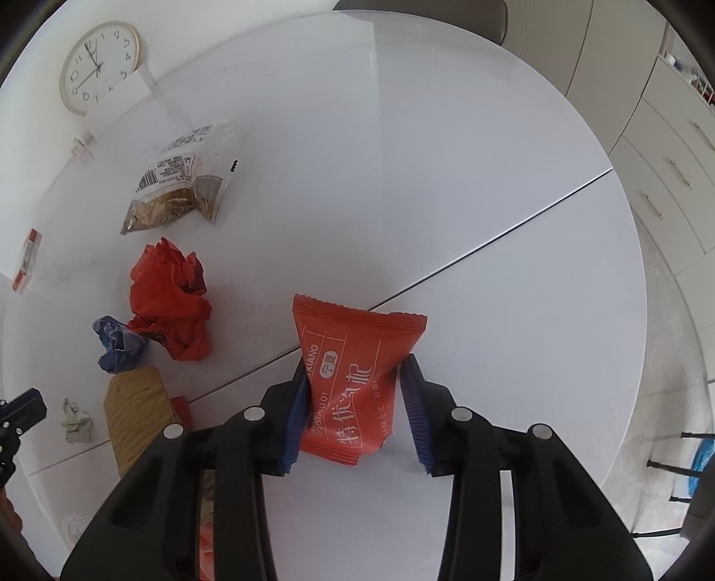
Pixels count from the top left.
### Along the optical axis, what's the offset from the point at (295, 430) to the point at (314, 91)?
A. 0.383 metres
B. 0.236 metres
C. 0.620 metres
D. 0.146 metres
D

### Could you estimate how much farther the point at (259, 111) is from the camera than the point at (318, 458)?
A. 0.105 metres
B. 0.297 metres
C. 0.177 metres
A

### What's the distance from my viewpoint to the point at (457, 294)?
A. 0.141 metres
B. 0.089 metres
A

